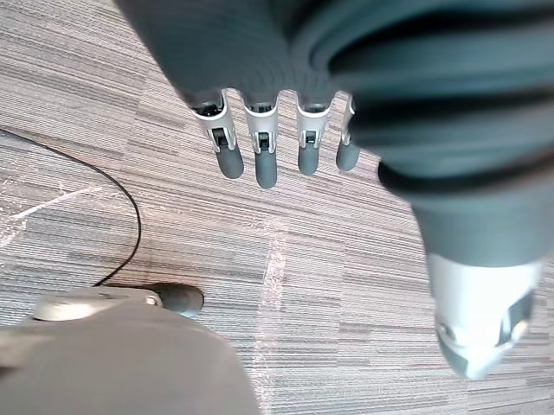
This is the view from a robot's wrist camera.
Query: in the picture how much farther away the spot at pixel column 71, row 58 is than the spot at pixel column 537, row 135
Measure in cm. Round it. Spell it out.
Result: forty-six centimetres
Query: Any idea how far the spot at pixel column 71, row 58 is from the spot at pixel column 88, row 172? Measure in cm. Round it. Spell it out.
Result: twenty-three centimetres
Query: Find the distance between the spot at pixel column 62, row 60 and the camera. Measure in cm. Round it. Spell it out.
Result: fifty centimetres
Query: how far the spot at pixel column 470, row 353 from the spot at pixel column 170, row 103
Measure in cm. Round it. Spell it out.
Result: sixty-five centimetres
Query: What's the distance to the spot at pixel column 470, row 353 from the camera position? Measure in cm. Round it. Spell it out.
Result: ten centimetres
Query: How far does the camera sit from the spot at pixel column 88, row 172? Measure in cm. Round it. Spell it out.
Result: fifty centimetres
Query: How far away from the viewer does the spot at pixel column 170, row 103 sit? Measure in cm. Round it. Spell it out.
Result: fifty-eight centimetres
